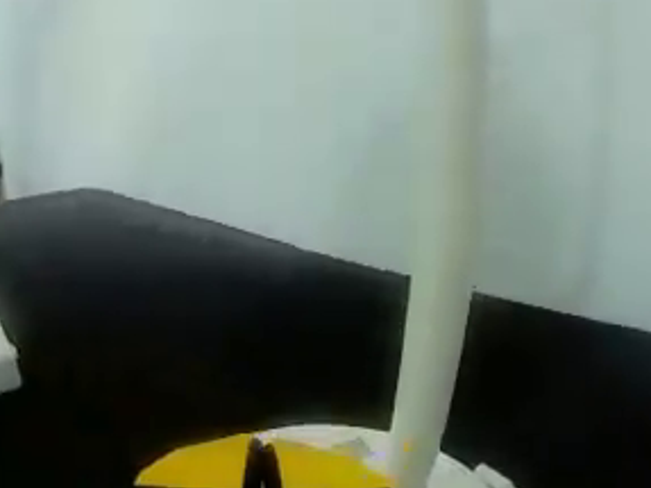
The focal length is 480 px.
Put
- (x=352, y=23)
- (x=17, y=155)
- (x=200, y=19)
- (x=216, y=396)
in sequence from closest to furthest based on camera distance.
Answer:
(x=216, y=396)
(x=352, y=23)
(x=200, y=19)
(x=17, y=155)

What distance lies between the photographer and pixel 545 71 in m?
0.34

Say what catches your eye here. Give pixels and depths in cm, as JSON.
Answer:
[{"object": "pole", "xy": [441, 128], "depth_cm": 11.9}]

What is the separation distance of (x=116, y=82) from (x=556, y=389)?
2.556ft

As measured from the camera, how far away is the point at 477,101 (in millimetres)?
116

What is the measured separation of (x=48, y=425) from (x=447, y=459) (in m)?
0.20

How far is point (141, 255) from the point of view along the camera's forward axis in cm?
48.3

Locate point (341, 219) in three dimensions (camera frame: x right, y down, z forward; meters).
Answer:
(0.018, -0.027, 0.530)

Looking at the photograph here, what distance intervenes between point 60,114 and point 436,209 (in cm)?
101.3

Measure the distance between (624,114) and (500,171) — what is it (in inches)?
4.80

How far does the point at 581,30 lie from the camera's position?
31.6cm

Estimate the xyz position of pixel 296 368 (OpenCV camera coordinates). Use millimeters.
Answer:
(-17, 79, 295)

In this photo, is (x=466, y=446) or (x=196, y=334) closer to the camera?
(x=466, y=446)

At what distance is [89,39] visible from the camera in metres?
0.77

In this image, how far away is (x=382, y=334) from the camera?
34.4 cm

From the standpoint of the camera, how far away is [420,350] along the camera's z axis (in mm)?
138

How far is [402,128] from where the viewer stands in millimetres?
459

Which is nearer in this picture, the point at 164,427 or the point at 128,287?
the point at 164,427
